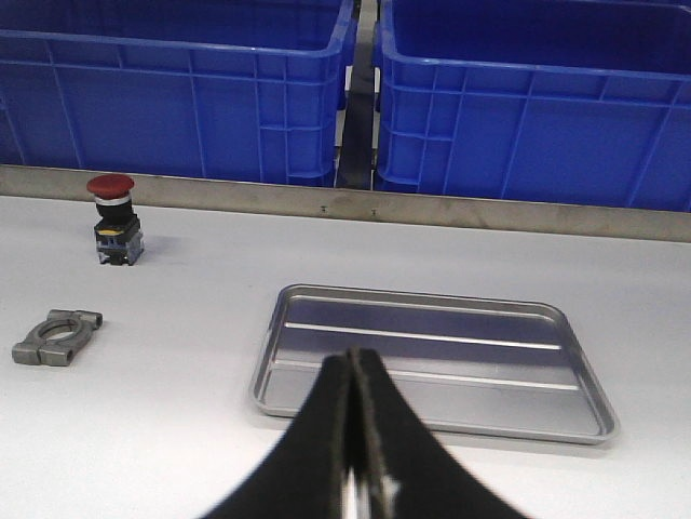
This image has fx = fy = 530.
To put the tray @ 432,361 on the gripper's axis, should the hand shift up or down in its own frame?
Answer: down
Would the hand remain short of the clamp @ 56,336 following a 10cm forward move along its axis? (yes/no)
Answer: yes
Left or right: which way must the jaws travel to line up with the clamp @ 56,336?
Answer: left
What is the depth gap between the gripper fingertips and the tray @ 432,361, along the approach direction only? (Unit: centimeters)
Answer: 23cm
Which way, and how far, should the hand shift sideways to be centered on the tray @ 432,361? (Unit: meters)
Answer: right 0.06m
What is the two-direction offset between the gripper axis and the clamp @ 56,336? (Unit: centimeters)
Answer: left 21cm / down 12cm
